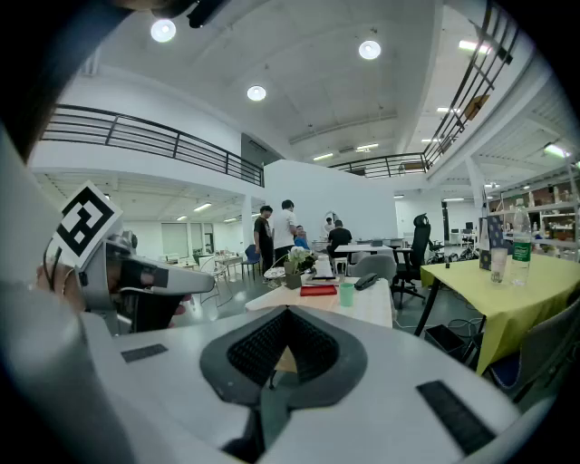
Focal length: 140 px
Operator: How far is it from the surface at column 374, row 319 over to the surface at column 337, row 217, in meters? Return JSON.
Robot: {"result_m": 3.30}
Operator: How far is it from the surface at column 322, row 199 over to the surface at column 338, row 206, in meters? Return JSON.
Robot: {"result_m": 0.47}
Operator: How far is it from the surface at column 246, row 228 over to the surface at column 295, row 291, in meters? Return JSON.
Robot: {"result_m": 3.18}
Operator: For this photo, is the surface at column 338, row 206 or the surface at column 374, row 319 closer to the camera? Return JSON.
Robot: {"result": "surface at column 374, row 319"}
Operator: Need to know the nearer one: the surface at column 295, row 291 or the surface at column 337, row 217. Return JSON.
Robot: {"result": "surface at column 295, row 291"}
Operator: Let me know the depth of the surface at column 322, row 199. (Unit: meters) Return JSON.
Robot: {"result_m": 3.60}
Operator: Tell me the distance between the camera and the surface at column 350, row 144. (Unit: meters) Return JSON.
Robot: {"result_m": 5.04}
